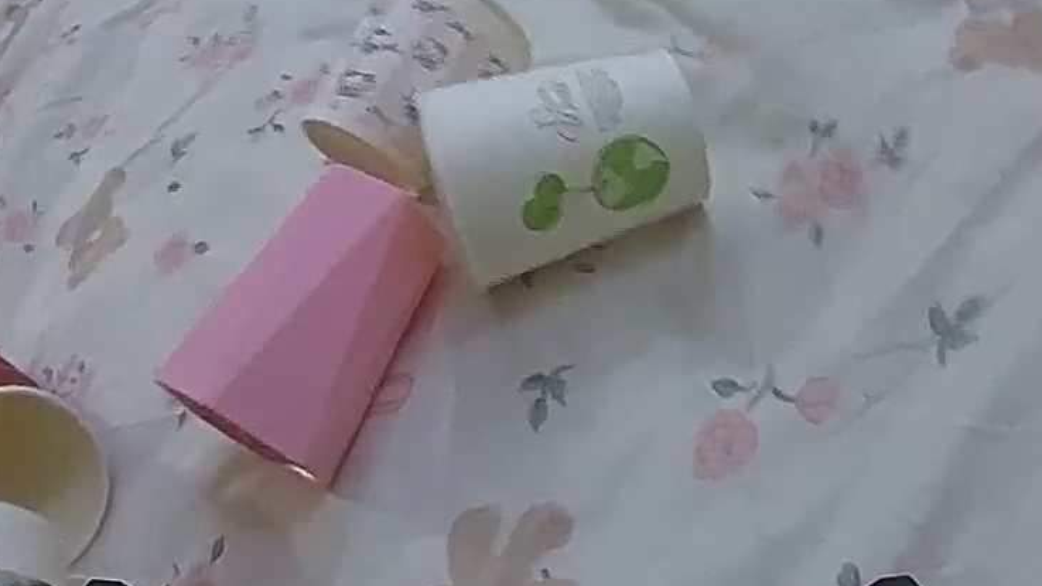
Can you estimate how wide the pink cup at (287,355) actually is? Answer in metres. 0.057 metres wide.
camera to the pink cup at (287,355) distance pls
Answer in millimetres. About 261 millimetres.
